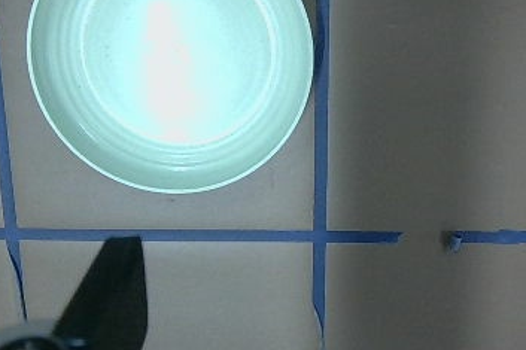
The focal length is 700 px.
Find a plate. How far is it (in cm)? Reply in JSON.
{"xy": [169, 43], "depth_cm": 49.1}
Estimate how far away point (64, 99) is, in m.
0.493
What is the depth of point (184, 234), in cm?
53.3
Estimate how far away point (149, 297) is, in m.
0.546
